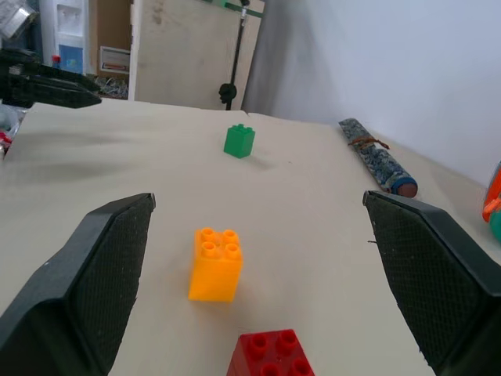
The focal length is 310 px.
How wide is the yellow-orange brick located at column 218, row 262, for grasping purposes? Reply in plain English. 32 mm or so.
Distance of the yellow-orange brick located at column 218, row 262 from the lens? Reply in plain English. 205 mm.
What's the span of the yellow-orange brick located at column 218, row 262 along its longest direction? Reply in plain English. About 49 mm.
